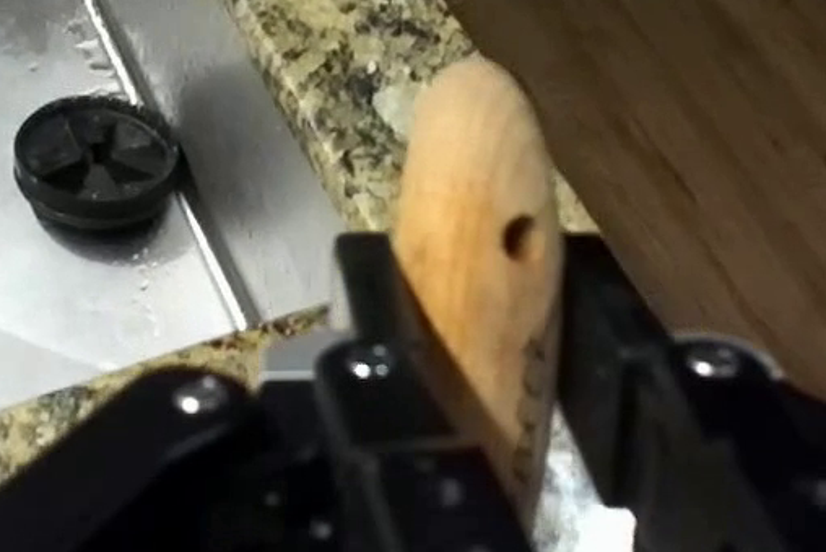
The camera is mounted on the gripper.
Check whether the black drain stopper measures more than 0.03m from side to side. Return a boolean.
True
